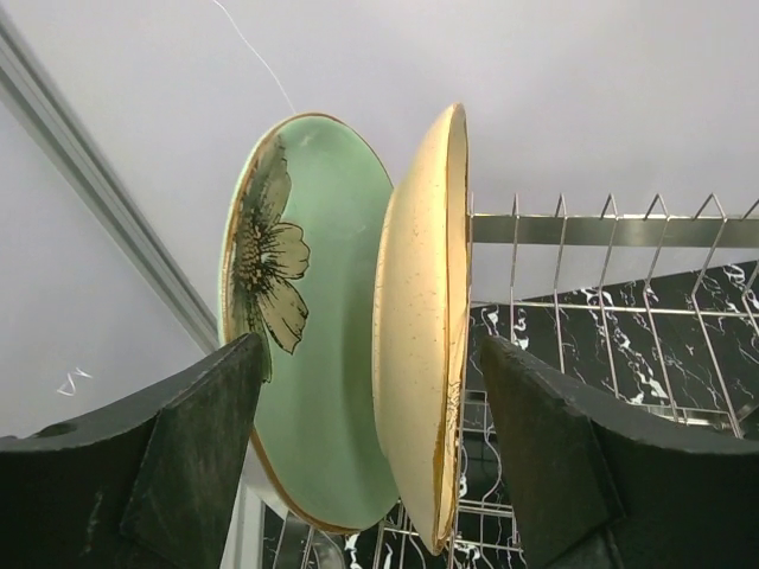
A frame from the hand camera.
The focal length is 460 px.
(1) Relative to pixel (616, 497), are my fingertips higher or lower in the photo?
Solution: higher
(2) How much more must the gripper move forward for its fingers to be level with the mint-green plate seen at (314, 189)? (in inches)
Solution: 3.9 in
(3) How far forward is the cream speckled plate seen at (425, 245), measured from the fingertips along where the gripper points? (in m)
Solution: 0.016 m
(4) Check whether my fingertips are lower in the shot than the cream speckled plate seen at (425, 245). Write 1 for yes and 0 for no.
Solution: 1
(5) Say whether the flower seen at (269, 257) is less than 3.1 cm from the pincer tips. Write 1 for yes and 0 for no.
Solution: 0
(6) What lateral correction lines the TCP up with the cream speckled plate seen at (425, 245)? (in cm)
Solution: 1.5 cm right
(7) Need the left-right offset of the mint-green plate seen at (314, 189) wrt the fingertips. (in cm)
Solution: 3.1 cm left
